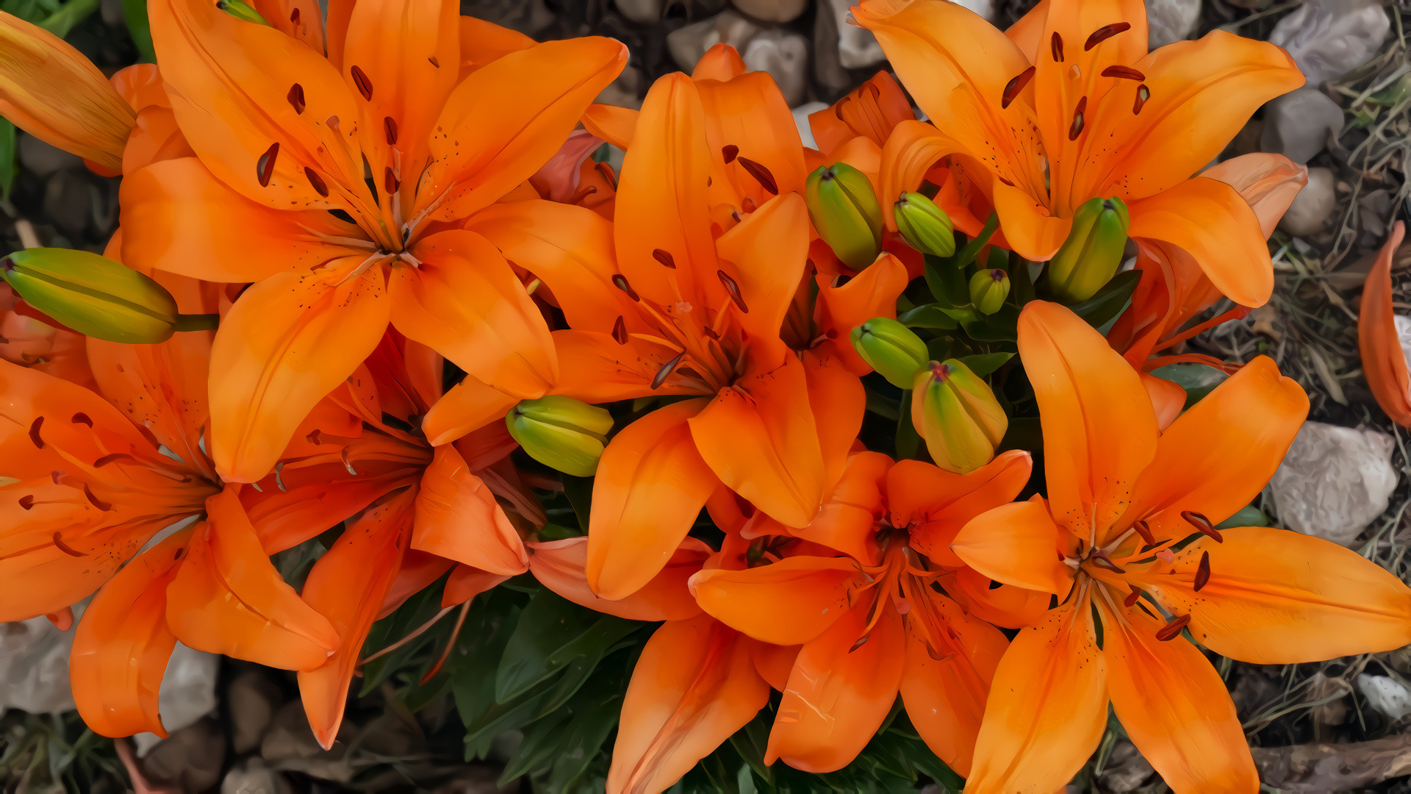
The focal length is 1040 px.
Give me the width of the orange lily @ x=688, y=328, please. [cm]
13.7 centimetres
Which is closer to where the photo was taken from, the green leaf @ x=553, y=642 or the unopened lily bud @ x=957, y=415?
the unopened lily bud
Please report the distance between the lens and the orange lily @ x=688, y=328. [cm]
29.4 centimetres
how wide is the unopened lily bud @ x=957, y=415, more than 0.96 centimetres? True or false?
true
